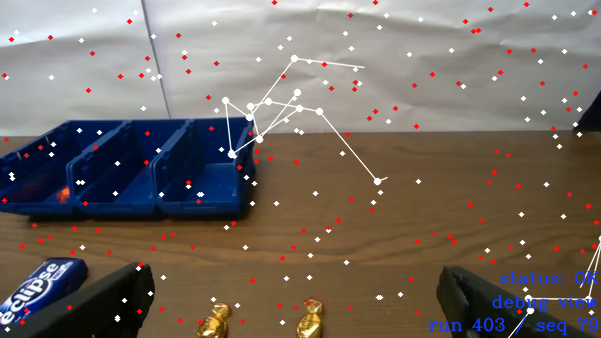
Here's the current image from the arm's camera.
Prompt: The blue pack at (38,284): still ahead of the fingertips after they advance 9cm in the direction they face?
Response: Yep.

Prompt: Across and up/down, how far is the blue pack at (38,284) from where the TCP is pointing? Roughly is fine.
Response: You'd go 24cm to the left and 15cm down.

